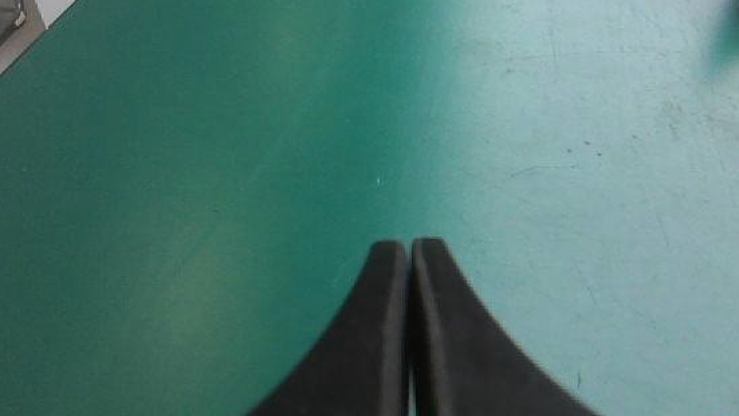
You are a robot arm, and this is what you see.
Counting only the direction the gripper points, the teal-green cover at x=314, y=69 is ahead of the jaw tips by 30 cm.
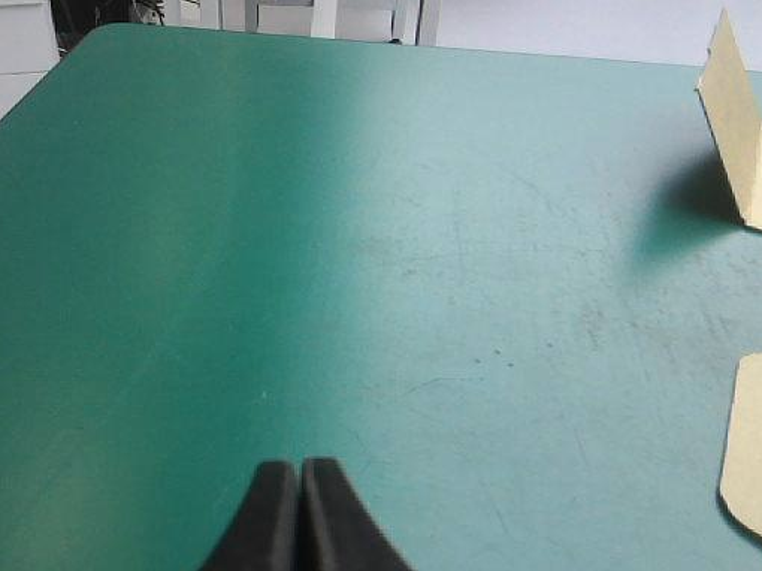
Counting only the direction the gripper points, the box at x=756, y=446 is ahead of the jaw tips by 19 cm.
